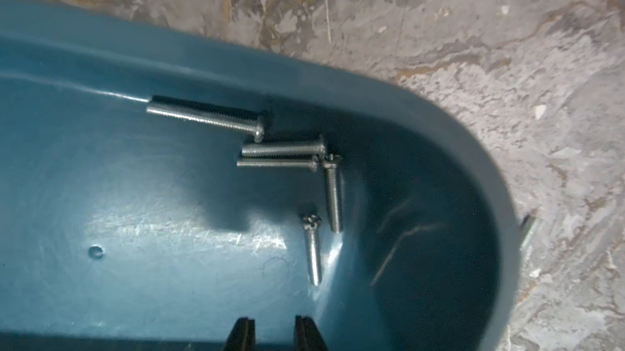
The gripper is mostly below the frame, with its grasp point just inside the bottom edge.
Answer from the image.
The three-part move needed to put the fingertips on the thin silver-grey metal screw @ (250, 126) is 1 centimeter left, 5 centimeters up and 4 centimeters forward.
